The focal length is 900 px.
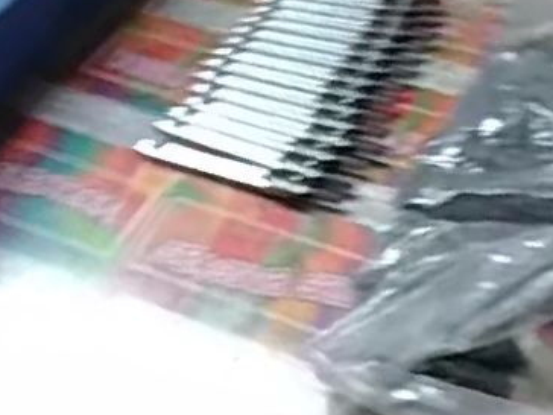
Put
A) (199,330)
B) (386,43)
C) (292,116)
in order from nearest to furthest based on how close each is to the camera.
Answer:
(199,330) < (292,116) < (386,43)

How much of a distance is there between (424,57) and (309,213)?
14.6cm

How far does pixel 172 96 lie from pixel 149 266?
12.6cm

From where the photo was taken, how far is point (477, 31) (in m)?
0.55

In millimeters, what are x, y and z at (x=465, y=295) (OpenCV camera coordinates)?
(76, 35, 362)

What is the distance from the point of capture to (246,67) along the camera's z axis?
520 mm

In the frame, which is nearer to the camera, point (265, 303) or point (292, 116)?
point (265, 303)

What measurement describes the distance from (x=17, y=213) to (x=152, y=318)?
10.0cm

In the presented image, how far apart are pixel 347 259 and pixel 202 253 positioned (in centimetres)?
6.8

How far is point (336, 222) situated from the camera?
0.44m

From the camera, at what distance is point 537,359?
385 millimetres

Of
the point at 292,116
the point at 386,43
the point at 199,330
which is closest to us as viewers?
the point at 199,330

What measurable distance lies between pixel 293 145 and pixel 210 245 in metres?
0.07

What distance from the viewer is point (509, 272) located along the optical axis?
1.192ft

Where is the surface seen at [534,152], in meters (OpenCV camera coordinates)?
(0.127, -0.027, 0.438)

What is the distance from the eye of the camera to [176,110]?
489 mm

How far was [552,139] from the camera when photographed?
44.2cm

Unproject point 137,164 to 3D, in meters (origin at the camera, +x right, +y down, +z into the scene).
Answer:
(-0.072, -0.023, 0.468)

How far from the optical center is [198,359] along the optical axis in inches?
15.21

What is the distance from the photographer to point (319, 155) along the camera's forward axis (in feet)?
1.52

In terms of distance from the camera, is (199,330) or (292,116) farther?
(292,116)

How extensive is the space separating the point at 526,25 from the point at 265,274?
9.13 inches
